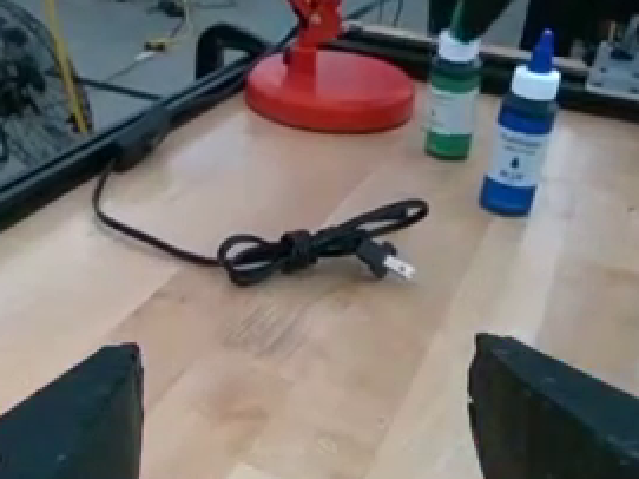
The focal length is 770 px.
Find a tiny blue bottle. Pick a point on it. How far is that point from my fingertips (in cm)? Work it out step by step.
Where the fingertips would meet: at (301, 357), depth ≈ 11.0 cm
Tiny blue bottle: at (531, 107), depth ≈ 48.7 cm
Ahead = object depth - fingertip depth = 48.7 - 11.0 = 37.7 cm
Right of the fingertips ≈ 18.3 cm
Down from the fingertips ≈ -9.4 cm
Straight-line distance = sqrt(ahead^2 + right^2 + down^2) = sqrt(37.7^2 + 18.3^2 + (-9.4)^2) = 42.9 cm
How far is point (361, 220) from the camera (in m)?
0.45
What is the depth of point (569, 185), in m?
0.58
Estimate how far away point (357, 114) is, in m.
0.64
